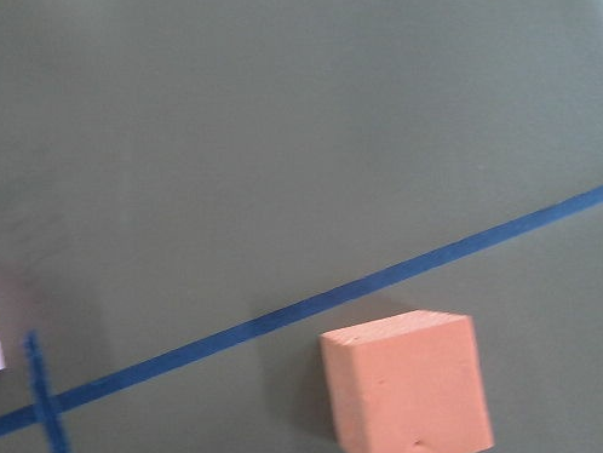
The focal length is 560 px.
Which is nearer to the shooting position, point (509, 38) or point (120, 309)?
point (120, 309)

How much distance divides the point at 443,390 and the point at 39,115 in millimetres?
246

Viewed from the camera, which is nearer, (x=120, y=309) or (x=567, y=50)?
(x=120, y=309)

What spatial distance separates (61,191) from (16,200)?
0.023m

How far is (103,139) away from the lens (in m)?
0.300

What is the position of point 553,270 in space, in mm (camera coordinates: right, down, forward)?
(151, 27, 343)

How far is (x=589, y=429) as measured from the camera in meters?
0.336

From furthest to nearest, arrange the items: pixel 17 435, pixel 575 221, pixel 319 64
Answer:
1. pixel 575 221
2. pixel 319 64
3. pixel 17 435

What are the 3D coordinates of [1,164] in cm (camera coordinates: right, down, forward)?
(-15.6, -3.3, 28.8)

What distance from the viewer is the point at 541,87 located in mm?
356

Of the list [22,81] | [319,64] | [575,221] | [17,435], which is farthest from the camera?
[575,221]

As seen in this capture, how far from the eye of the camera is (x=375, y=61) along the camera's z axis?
336 mm

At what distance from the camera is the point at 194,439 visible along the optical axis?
29.1 cm

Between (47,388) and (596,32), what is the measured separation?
0.386 meters

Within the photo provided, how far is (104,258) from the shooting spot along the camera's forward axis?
29.3cm

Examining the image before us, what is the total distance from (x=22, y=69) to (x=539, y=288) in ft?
1.037

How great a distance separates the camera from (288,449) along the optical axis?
0.986 feet

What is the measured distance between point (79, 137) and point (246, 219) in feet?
0.325

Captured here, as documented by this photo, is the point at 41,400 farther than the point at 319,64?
No

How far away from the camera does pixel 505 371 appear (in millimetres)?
330

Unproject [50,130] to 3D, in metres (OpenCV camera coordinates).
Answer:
(-0.133, -0.051, 0.295)

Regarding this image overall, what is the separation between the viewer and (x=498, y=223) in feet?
1.115

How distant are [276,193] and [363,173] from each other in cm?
5.2
